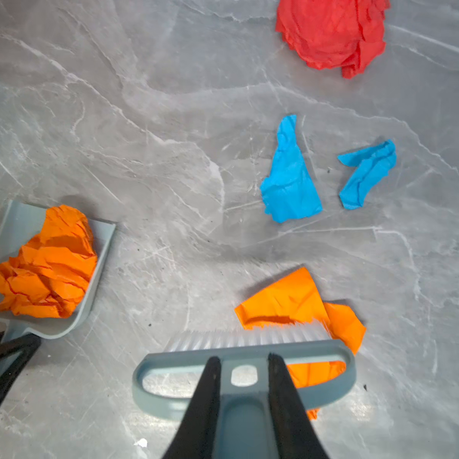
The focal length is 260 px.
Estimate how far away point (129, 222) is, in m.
0.280
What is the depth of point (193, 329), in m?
0.257
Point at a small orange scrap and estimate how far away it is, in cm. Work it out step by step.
Position in the image: (43, 279)
Edge pixels: (12, 312), (90, 229)
Apparent size = √((90 - 12)² + (312 - 229)²) = 114 px
Actual size ≈ 11.1 cm
Distance = focal length · actual size / apparent size = 260 · 11.1 / 114 = 25.3 cm
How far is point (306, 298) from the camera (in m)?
0.240
